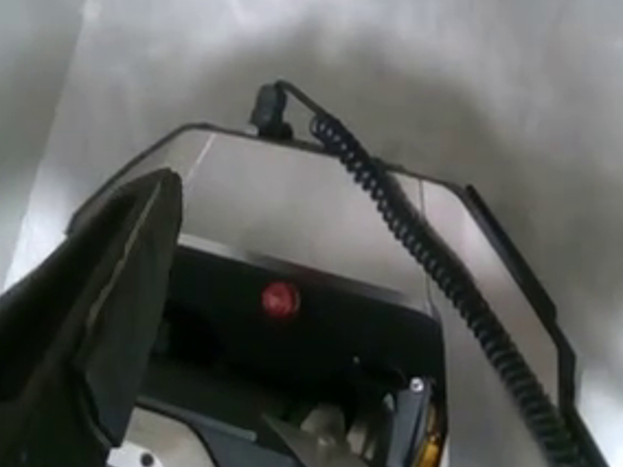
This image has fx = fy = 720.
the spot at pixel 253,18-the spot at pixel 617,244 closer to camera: The spot at pixel 617,244
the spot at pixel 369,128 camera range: 77.9 centimeters
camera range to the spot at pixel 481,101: 73.4 centimeters
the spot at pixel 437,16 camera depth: 75.2 centimeters
